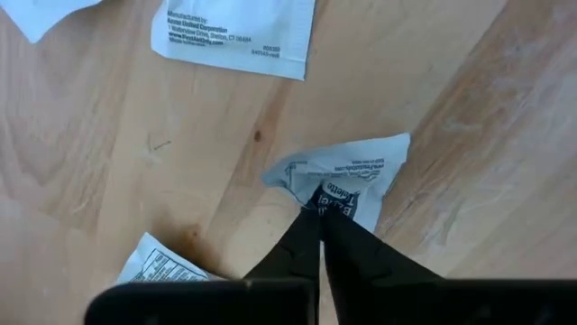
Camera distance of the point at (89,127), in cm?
10.7 cm
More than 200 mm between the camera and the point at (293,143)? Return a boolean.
false
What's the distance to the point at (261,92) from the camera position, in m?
0.093 m
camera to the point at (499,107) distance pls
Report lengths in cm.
8.6 cm
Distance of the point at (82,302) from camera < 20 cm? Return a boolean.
true
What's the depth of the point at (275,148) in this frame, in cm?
10.1 cm
